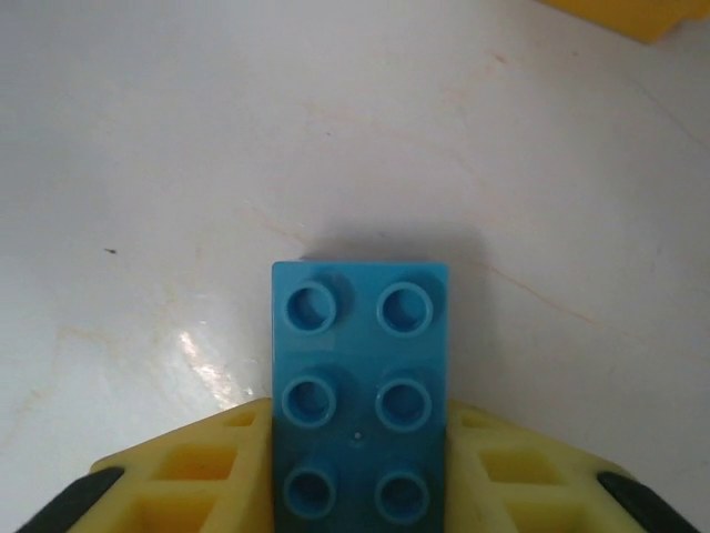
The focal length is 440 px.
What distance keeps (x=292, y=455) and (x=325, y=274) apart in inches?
1.31

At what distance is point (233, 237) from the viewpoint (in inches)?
3.97

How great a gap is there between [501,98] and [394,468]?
3.07 inches

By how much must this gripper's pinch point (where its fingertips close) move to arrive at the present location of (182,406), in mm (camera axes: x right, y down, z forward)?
(-42, 0, 10)

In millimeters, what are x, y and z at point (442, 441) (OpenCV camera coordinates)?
(16, 31, 77)

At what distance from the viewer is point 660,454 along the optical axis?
0.093 m

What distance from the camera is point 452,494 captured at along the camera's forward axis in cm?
7.0

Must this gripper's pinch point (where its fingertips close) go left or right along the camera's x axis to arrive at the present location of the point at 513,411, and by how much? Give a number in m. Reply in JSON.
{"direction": "right", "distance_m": 0.034}

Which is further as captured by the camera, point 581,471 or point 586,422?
point 586,422

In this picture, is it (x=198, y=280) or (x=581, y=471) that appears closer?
(x=581, y=471)

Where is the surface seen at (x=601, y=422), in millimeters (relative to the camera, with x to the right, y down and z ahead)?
(54, 34, 94)

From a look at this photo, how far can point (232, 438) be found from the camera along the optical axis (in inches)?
2.90

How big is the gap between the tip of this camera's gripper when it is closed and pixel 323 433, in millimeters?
18

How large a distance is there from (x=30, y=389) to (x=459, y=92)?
125 millimetres

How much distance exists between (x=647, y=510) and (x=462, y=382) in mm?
44

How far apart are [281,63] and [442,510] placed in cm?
9.7

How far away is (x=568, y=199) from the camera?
93 millimetres

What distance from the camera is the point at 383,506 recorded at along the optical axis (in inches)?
2.93

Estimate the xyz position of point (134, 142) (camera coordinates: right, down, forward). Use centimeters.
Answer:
(-5.2, -2.9, 10.3)

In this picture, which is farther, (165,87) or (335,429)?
(165,87)

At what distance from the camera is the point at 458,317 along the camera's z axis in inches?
3.79

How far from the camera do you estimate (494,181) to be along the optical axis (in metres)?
0.095

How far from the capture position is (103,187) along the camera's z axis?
4.09 inches

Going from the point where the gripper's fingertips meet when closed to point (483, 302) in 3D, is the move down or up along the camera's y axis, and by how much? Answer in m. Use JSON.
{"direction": "up", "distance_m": 0.026}

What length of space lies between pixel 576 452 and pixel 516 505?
0.73 inches
